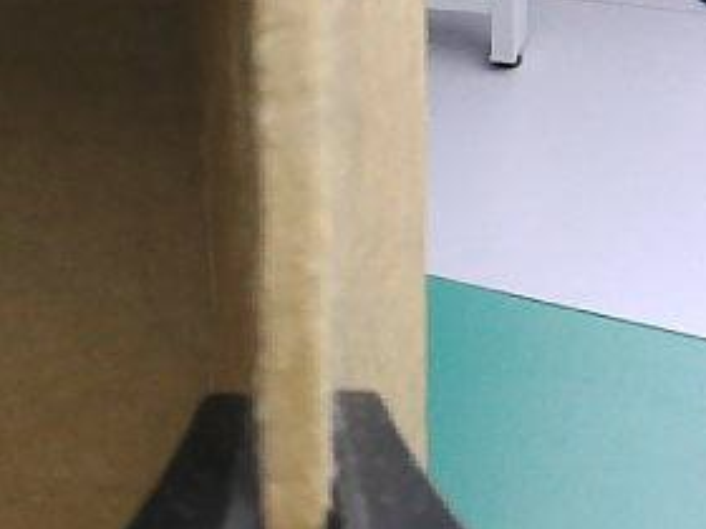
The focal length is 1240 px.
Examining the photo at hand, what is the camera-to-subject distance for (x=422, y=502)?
98mm

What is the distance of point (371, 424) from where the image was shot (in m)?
0.111

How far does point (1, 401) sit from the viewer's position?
220mm

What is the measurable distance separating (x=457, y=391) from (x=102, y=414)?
0.565m

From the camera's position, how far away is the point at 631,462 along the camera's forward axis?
2.379ft

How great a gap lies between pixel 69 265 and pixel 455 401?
0.567 m

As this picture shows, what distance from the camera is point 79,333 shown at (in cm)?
21.5

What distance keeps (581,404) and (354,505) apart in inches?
26.72

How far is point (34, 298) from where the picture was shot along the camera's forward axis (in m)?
0.215

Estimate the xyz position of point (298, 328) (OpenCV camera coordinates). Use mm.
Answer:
(-4, 5, 100)

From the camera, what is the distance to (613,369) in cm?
78.0

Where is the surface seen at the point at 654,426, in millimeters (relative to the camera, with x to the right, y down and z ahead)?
(172, 92, 743)

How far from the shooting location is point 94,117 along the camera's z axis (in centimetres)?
20.6

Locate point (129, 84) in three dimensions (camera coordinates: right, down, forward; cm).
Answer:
(-3.7, -3.0, 20.4)

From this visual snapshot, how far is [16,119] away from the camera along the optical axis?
0.683 feet

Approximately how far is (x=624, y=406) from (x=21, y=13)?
1.987ft
